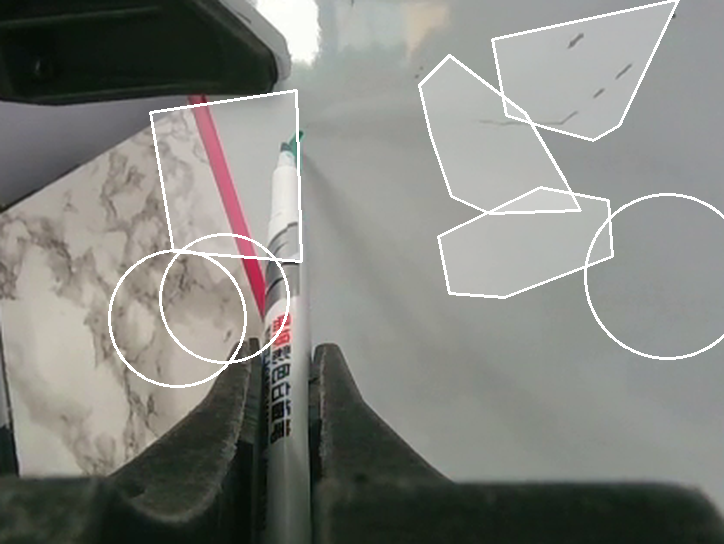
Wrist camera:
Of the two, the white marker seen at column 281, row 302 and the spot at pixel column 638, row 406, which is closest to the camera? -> the white marker seen at column 281, row 302
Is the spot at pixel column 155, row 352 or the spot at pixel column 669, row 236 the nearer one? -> the spot at pixel column 669, row 236
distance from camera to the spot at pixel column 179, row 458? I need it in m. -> ~0.085m
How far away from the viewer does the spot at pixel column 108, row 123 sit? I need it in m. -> ~0.646m
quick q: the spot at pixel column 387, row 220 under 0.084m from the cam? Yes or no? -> no
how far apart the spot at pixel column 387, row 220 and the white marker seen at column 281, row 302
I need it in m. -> ~0.069m
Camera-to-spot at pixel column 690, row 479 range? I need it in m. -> ~0.232m
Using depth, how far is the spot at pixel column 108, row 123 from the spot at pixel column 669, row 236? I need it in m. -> ~0.582m
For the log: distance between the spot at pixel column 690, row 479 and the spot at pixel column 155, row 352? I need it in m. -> ~0.345m
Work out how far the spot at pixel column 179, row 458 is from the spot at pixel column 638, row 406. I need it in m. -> ~0.176m
